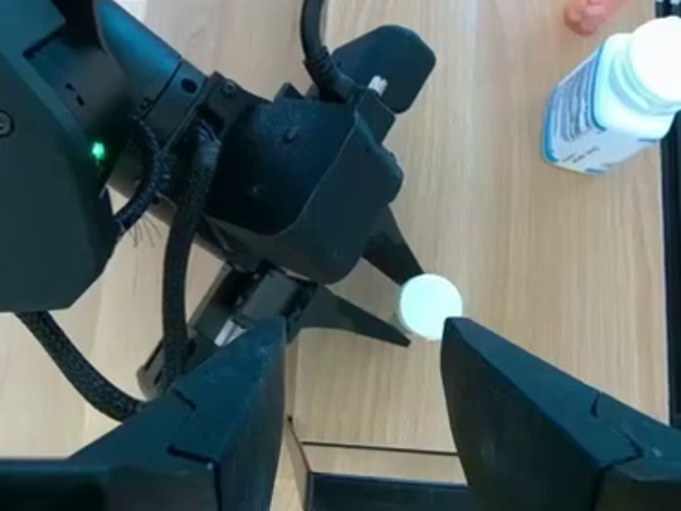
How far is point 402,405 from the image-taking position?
307 millimetres

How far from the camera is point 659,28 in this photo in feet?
0.881

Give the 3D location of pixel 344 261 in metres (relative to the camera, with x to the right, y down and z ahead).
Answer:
(0.001, 0.002, 0.195)

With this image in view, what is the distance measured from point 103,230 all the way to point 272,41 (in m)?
0.274

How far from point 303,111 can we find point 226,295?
8.4cm

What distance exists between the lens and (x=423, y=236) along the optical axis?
0.326 metres

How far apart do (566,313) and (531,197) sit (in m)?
0.066

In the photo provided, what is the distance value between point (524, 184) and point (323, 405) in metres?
0.165

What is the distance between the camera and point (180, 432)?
6.4cm

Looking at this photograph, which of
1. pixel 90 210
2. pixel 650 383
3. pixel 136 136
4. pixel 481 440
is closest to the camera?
pixel 481 440

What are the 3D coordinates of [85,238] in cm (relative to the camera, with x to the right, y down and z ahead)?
(-6.0, -0.4, 13.5)

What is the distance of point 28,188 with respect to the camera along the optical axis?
0.421ft

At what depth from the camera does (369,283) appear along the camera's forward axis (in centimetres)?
32.0

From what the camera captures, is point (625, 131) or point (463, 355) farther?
point (625, 131)

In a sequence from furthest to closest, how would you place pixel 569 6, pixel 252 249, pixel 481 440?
1. pixel 569 6
2. pixel 252 249
3. pixel 481 440

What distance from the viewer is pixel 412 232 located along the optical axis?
0.325m

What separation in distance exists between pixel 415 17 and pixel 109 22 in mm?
206

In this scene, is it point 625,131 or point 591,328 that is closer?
point 625,131

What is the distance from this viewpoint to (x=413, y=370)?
0.312 metres

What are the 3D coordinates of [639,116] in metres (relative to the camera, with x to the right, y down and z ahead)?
(0.139, -0.064, 0.282)

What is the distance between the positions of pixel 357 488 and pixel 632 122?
0.219 meters

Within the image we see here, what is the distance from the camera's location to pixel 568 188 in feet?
1.125

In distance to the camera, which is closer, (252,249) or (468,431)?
(468,431)
